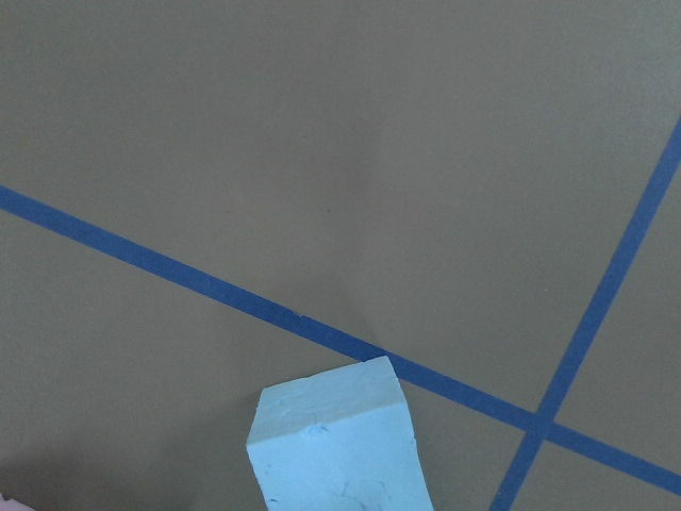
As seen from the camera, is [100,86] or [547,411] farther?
[547,411]

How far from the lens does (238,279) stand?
23.0cm

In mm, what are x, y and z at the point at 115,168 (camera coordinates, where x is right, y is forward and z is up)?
(-102, 223, 40)

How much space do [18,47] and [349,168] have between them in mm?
155

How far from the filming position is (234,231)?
22.8 centimetres

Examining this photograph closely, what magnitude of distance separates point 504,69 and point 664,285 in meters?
0.131

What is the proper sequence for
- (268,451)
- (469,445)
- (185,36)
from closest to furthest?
(268,451) → (185,36) → (469,445)

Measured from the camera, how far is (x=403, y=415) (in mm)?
181

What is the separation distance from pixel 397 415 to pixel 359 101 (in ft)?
0.450

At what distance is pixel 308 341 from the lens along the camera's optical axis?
9.24 inches

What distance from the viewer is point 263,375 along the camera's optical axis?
235 millimetres

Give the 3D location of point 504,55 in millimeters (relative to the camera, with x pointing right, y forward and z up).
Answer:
(76, 227, 93)

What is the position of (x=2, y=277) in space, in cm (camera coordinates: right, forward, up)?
(-15.4, 22.5, -0.9)

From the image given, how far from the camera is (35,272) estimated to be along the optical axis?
0.739ft

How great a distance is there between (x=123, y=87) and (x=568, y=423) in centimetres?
26.4

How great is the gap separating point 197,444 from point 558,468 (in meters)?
0.179

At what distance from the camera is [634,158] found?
0.235 metres

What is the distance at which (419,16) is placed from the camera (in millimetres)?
223

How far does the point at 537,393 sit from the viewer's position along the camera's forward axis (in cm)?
24.3

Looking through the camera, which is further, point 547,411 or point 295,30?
point 547,411

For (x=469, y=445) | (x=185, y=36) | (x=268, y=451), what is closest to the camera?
(x=268, y=451)

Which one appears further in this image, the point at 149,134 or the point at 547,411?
the point at 547,411

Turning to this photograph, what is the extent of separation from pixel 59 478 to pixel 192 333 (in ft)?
0.313
